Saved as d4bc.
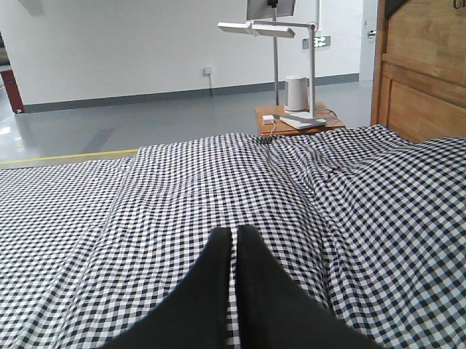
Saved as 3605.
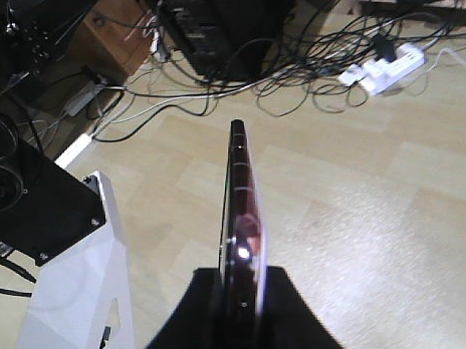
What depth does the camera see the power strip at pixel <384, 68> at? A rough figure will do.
~148 cm

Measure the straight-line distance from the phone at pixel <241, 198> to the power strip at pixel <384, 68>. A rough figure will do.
~146 cm

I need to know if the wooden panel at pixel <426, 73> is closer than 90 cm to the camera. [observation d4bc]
No

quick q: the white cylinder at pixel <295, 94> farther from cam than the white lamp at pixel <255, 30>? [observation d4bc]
Yes

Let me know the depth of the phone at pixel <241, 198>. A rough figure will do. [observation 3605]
~12 cm

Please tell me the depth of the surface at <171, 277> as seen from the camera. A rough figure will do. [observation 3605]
~144 cm

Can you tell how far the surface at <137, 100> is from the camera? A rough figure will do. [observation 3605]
~201 cm

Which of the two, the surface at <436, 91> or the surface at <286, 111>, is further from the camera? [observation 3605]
The surface at <286, 111>

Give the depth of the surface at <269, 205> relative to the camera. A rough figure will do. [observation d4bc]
~89 cm

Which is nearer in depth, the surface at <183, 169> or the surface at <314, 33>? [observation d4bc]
The surface at <183, 169>

